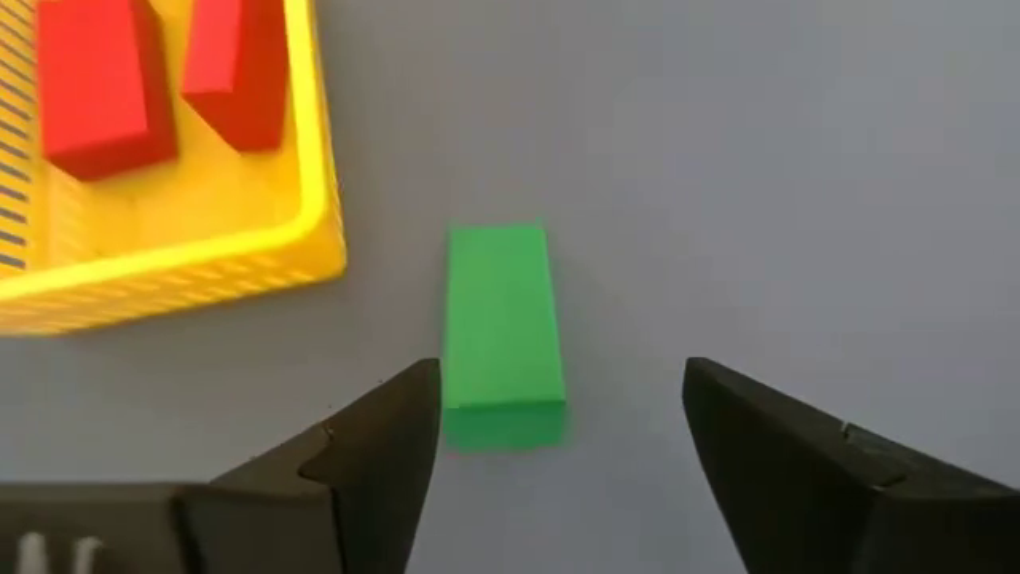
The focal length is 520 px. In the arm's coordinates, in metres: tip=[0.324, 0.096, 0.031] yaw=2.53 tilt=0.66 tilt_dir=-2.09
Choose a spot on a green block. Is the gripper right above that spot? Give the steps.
Green block: at (502, 332)
Spot straight below the gripper: (561, 383)
Gap right in the picture: about -0.014 m
Gap up in the picture: about 0.013 m
Picture right, in the arm's axes = (cos(yaw), sin(yaw)) = (cos(2.53), sin(2.53)) = (-0.819, 0.574)
Picture up, in the arm's axes = (-sin(yaw), cos(yaw)) = (-0.574, -0.819)
Move = gap right * picture right + gap up * picture up = -0.014 * (-0.819, 0.574) + 0.013 * (-0.574, -0.819) = (0.004, -0.019) m
Target = tip + move = (0.324, 0.096) + (0.004, -0.019) = (0.328, 0.077) m
Length of the move = sqrt(0.004^2 + (-0.019)^2) = 0.019 m
Lined up (within 0.02 m)? 0.019 < 0.02, so yes
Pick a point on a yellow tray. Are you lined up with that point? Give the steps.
Yellow tray: at (176, 262)
Spot straight below the gripper: (561, 383)
Gap right in the picture: about -0.075 m
Gap up in the picture: about 0.020 m
Picture right, in the arm's axes = (cos(yaw), sin(yaw)) = (cos(2.53), sin(2.53)) = (-0.819, 0.574)
Picture up, in the arm's axes = (-sin(yaw), cos(yaw)) = (-0.574, -0.819)
Move = gap right * picture right + gap up * picture up = -0.075 * (-0.819, 0.574) + 0.020 * (-0.574, -0.819) = (0.050, -0.059) m
Target = tip + move = (0.324, 0.096) + (0.050, -0.059) = (0.374, 0.037) m
Length of the move = sqrt(0.050^2 + (-0.059)^2) = 0.077 m
Lined up (within 0.02 m)? 0.077 >= 0.02, so no
